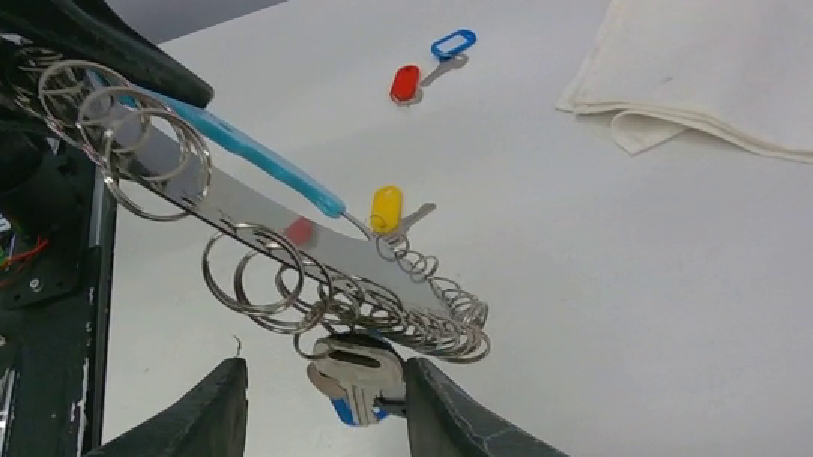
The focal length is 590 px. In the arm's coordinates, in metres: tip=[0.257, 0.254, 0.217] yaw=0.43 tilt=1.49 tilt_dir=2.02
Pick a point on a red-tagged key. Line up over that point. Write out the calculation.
Red-tagged key: pixel (403, 90)
Spot straight below the gripper: (339, 394)
Gap right in the image ≈ 0.023 m
Gap up in the image ≈ 0.381 m
Image right, in the arm's axes = (cos(yaw), sin(yaw)) = (cos(0.43), sin(0.43)) = (0.909, 0.417)
Image up, in the arm's axes = (-sin(yaw), cos(yaw)) = (-0.417, 0.909)
Move = gap right × image right + gap up × image up = 0.023 × (0.909, 0.417) + 0.381 × (-0.417, 0.909) = (-0.138, 0.356) m
Target = tip + move = (0.257, 0.254) + (-0.138, 0.356) = (0.119, 0.610) m
Length of the move = √((-0.138)² + 0.356²) = 0.382 m
Lined up before the move (within 0.02 m)? 0.382 ≥ 0.02, so no
